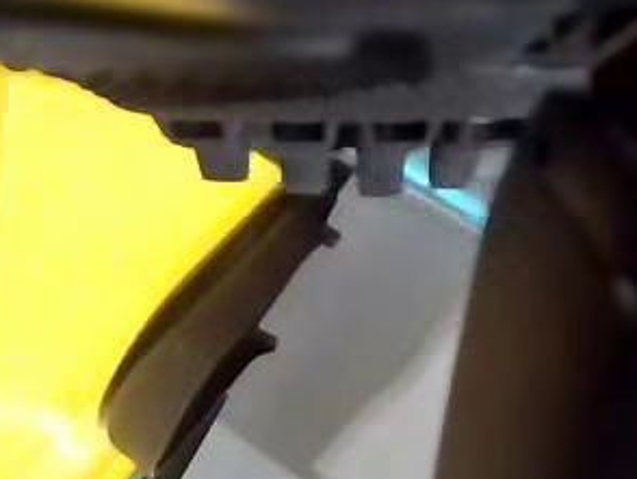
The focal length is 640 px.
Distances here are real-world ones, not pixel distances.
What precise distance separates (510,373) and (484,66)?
1.14 inches

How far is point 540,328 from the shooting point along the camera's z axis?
57 millimetres

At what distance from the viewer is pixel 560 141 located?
5.5 cm

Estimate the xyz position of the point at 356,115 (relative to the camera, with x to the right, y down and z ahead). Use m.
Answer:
(0.005, -0.017, 0.087)

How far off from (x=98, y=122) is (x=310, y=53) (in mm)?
138

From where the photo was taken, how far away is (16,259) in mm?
184

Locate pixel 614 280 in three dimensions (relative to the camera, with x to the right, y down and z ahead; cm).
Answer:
(2.3, 0.3, 4.9)

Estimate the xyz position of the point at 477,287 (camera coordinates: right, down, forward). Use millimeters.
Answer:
(17, 5, 69)

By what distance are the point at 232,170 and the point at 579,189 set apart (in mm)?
77

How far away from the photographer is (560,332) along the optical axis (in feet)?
0.178

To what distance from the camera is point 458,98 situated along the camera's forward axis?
7.6 cm

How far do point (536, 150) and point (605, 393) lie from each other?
22 millimetres

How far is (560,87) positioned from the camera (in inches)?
2.20

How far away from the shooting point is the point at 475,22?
50 millimetres

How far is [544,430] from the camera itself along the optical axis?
0.184 feet

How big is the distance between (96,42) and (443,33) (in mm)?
31

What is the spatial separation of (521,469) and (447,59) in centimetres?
3.8

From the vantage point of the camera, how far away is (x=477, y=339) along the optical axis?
0.068 metres
